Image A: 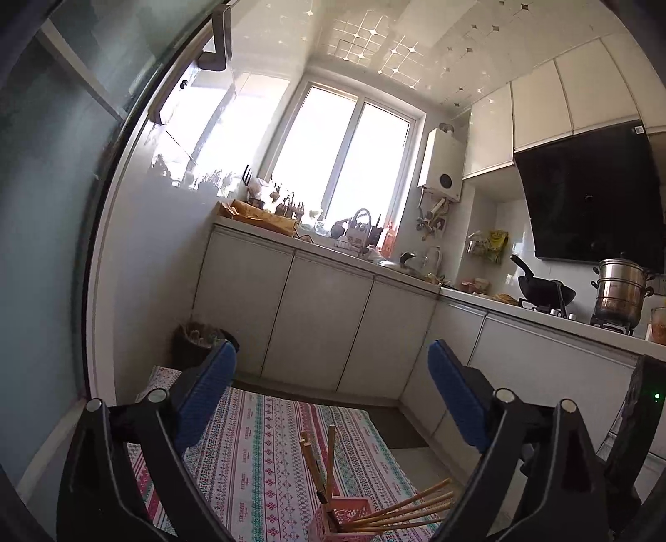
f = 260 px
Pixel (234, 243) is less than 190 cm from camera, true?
Yes.
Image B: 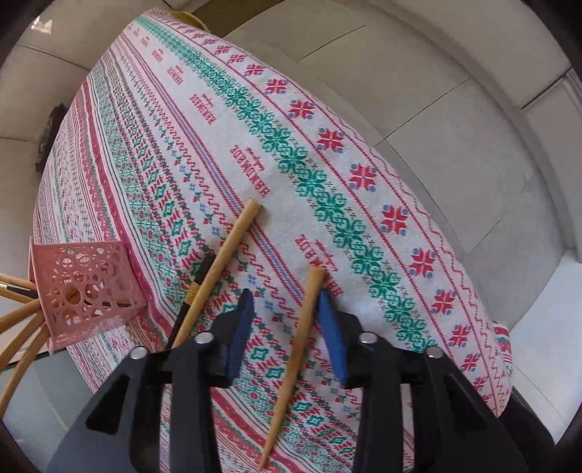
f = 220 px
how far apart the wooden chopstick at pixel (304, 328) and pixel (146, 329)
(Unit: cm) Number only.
15.3
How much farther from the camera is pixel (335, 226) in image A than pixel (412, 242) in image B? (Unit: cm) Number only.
170.1
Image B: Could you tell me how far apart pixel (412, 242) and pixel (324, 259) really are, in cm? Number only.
5.1
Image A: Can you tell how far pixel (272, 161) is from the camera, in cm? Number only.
174.6
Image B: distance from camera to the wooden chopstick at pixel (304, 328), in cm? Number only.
12.7
